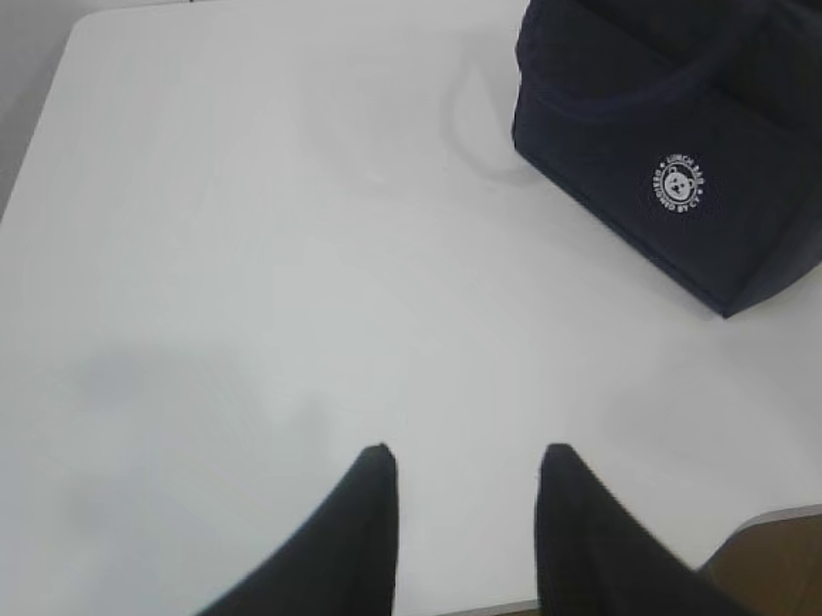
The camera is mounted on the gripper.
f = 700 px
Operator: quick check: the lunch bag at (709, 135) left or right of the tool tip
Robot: Right.
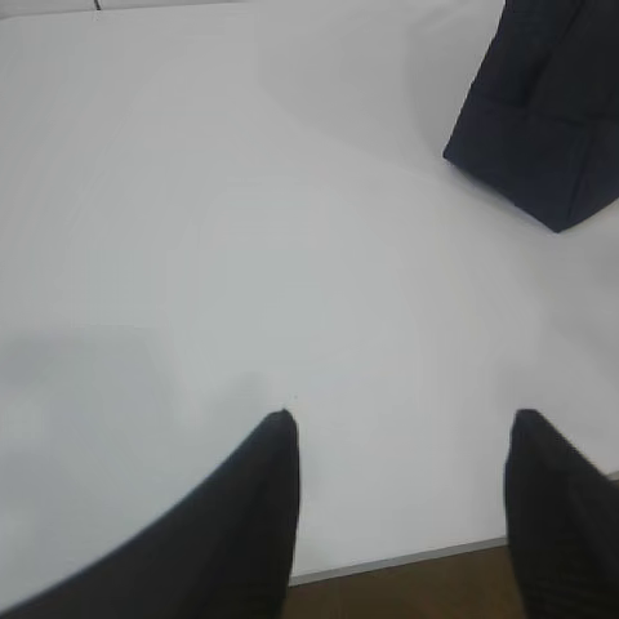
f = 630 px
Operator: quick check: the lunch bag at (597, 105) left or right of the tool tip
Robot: Right.
